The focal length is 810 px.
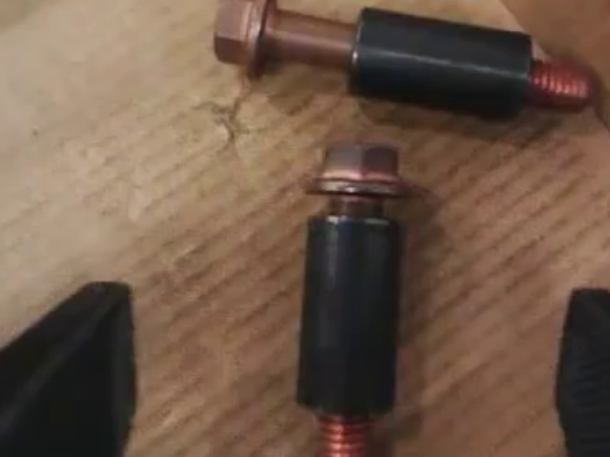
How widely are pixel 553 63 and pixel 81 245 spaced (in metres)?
0.098

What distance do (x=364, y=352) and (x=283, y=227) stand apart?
33 mm

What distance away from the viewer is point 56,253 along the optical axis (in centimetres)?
16.2

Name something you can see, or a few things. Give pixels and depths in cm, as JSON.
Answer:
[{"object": "box floor", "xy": [61, 196], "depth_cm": 16.3}]

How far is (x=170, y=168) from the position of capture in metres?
0.163

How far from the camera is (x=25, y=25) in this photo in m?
0.167

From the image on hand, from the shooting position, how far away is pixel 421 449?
0.156 metres

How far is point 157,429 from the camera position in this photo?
158 mm

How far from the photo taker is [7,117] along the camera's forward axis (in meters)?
0.165

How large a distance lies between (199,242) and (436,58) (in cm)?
5.8

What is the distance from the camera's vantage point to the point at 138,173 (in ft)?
0.535

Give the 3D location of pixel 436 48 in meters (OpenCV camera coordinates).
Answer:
(0.025, -0.034, 0.149)

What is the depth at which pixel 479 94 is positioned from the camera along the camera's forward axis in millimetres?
150

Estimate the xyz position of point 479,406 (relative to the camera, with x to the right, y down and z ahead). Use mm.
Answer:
(33, 33, 156)

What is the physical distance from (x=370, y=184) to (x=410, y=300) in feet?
0.092
